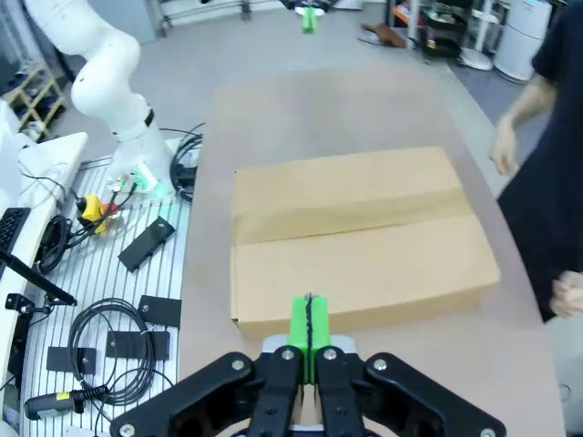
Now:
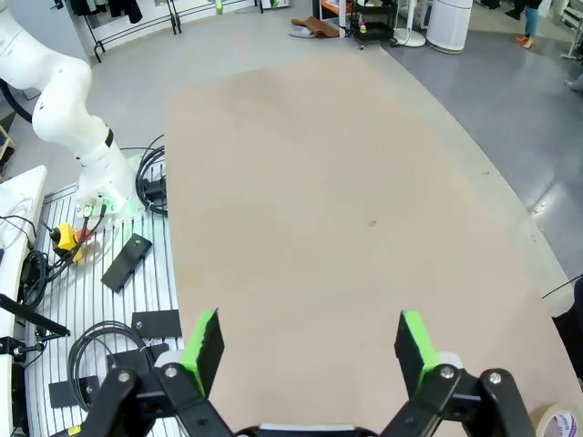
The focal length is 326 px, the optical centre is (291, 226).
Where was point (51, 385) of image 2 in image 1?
[50, 348]
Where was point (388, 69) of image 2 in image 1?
[451, 89]
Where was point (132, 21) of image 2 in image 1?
[202, 1]
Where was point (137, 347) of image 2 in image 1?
[139, 329]
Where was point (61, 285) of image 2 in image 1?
[79, 253]
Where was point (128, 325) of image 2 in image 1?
[135, 306]
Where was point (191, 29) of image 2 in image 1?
[261, 18]
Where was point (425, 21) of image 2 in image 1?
[494, 45]
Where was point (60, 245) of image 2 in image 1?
[84, 215]
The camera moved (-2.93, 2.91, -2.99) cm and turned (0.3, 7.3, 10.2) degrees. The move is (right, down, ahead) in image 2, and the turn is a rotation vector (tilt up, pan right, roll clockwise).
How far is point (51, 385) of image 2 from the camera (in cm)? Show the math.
Same point in image 1: (50, 348)
Lens distortion: too large to triangulate
Depth by eye ≈ 53.6 cm
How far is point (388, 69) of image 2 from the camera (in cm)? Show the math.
Same point in image 1: (451, 89)
Lens distortion: too large to triangulate
Depth by eye ≈ 236.8 cm
